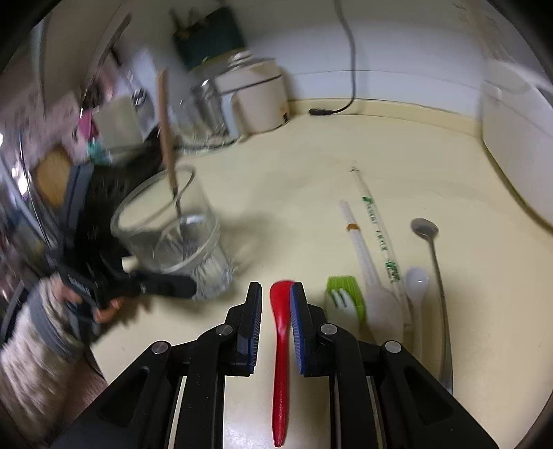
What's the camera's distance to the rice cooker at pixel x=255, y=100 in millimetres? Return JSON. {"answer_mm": 427}
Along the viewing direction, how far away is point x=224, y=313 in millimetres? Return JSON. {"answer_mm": 184}
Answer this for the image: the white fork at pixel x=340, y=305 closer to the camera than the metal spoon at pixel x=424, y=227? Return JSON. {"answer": true}
